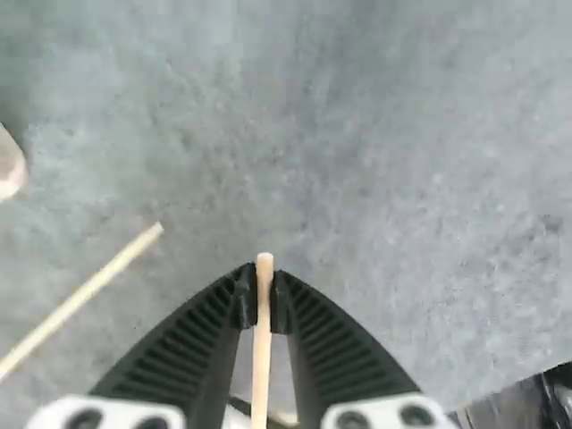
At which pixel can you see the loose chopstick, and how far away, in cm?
(81, 296), 26.0 cm

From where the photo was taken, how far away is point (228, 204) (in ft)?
0.840

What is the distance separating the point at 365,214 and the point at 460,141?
0.246ft

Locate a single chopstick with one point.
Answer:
[264,264]

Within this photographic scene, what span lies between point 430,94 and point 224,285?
195mm

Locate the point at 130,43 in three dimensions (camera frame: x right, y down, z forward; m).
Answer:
(-0.089, -0.098, 0.240)

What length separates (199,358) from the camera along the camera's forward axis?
0.292ft

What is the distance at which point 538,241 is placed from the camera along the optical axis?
27.2 centimetres

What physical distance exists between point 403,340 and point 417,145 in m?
0.131

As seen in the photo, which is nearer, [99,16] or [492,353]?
[99,16]

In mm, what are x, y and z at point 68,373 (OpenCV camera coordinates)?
(-139, 107, 266)

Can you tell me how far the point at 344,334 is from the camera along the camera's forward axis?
0.323 feet

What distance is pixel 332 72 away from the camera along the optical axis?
24.7 centimetres

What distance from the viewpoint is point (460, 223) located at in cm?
26.7

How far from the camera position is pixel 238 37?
242mm

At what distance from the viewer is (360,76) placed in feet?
0.813

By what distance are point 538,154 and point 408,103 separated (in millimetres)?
91
